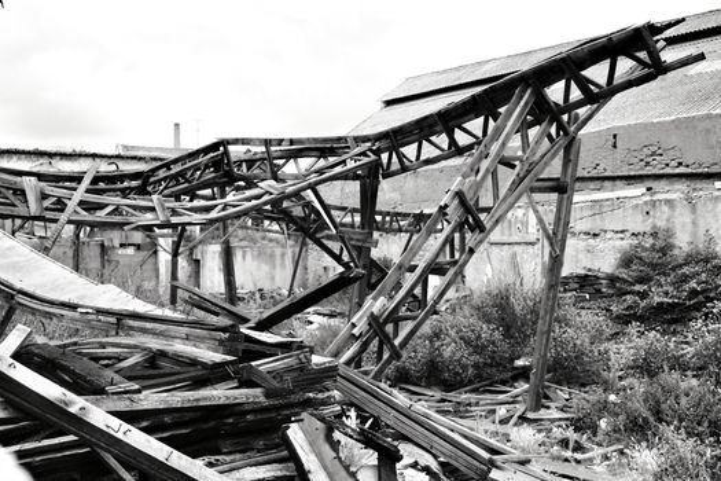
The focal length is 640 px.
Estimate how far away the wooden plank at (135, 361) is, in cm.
410.9
